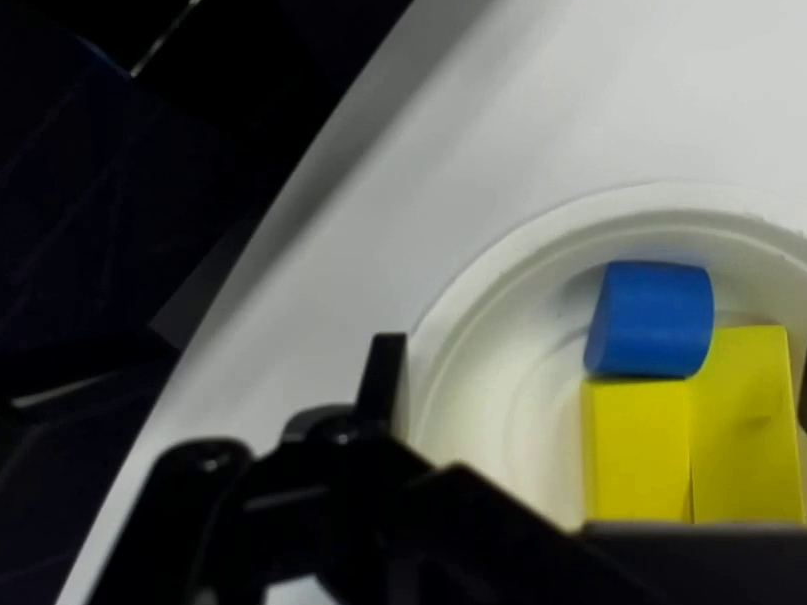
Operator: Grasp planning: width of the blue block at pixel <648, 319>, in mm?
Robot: about 34 millimetres
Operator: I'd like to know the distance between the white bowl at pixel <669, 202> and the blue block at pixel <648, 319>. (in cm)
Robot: about 3.7 centimetres
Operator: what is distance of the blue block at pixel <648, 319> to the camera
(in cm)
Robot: about 20.6 centimetres
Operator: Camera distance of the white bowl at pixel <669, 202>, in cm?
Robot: about 18.4 centimetres
